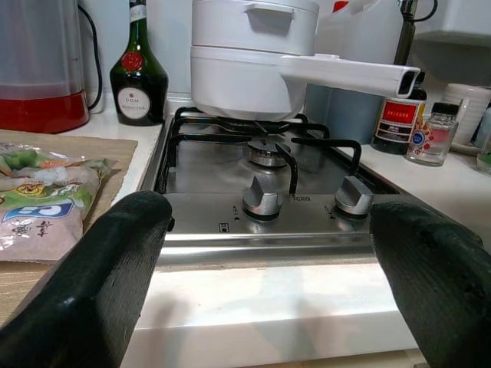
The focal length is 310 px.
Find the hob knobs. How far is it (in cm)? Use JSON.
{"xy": [262, 201], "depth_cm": 23.0}
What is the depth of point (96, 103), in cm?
59.7
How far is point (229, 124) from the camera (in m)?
0.480
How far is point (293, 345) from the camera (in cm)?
17.9
